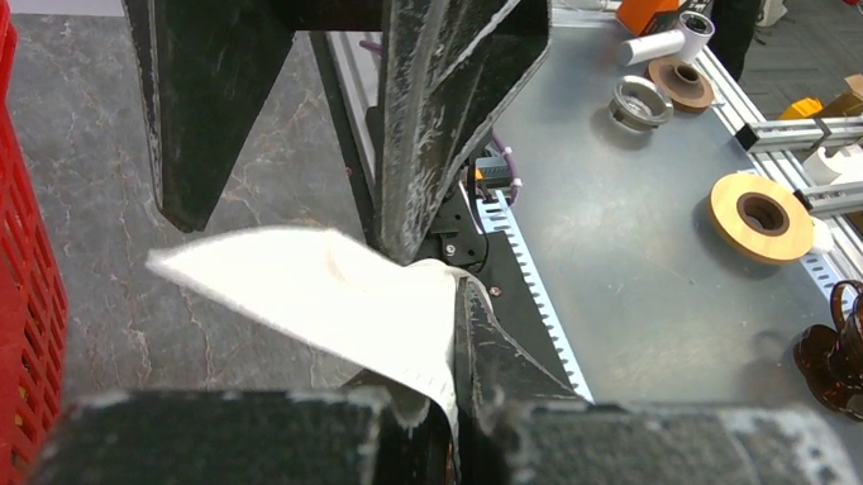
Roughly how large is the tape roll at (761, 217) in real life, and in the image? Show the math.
True size ≈ 11.8 cm
Opposite edges: (720, 179), (799, 257)
Size in pixels = √((799 - 720)² + (257 - 179)²) = 111 px
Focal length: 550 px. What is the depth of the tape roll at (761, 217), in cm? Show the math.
Distance from the camera = focal length × true size / size in pixels = 550 × 11.8 / 111 = 58.5 cm
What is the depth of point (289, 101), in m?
0.559
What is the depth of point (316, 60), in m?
0.606
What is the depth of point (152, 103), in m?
0.123
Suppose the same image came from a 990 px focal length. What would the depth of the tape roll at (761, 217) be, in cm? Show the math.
Distance from the camera = focal length × true size / size in pixels = 990 × 11.8 / 111 = 105.2 cm
